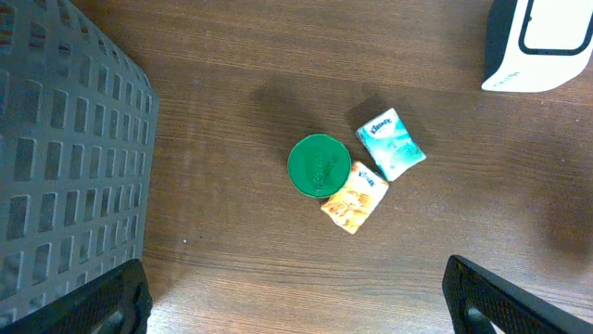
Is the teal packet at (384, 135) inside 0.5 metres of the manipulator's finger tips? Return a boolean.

true

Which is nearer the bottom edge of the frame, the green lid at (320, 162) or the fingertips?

The fingertips are closer to the bottom edge than the green lid at (320, 162).

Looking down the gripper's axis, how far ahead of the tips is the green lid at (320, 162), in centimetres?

21.0 centimetres ahead.

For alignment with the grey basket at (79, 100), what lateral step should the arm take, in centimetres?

Just about 17.6 centimetres left.

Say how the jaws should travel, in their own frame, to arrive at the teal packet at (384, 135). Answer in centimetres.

It's 10.3 centimetres right, 5.2 centimetres down and 27.0 centimetres forward in the gripper's frame.

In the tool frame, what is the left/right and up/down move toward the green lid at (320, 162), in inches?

In the gripper's own frame, pointing the fingers straight at the green lid at (320, 162) calls for a shift of 0.9 inches right and 2.3 inches down.

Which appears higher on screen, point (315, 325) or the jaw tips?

In the picture, the jaw tips appear higher than point (315, 325).

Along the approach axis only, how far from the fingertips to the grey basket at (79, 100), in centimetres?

Roughly 16.8 centimetres.

